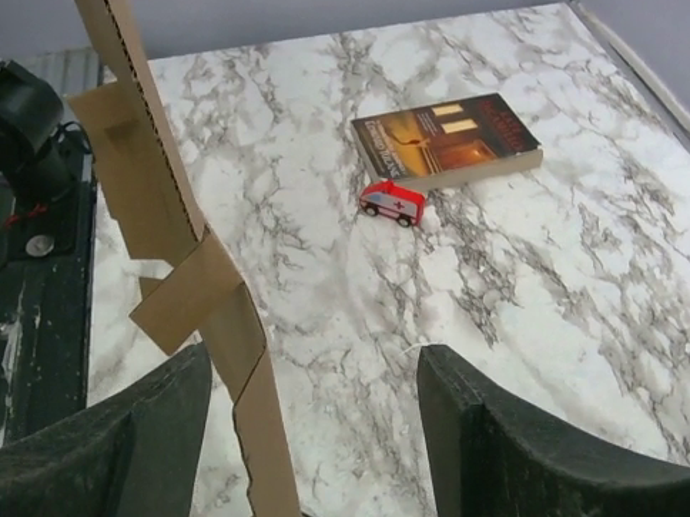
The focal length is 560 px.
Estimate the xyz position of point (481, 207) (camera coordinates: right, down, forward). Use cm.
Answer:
(15.2, -5.7, 63.2)

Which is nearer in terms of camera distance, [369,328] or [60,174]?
[369,328]

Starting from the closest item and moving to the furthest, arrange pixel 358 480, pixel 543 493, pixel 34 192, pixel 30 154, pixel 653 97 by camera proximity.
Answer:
pixel 543 493 < pixel 358 480 < pixel 30 154 < pixel 34 192 < pixel 653 97

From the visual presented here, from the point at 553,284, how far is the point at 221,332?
1.412 feet

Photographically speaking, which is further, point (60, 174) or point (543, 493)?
point (60, 174)

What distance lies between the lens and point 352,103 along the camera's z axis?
2.445ft

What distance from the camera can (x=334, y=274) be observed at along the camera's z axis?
1.902 ft

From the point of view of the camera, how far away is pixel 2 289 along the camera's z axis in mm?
571

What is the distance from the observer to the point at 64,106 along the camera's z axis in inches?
29.23

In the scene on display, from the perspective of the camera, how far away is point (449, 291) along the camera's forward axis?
0.564m

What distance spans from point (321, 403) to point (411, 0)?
0.659 metres

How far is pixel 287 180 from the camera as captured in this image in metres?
0.662

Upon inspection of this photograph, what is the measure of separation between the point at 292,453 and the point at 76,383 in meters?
0.214

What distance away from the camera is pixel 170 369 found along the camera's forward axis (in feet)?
0.398

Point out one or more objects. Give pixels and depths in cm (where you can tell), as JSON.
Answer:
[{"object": "dark book", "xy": [446, 138], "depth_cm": 67.3}, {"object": "small red toy car", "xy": [391, 201], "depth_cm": 60.2}, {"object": "paper box", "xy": [151, 184]}]

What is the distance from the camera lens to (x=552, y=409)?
48.7 cm

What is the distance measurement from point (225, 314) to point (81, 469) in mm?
147

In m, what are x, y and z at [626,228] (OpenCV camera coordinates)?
(0.305, -0.032, 0.610)
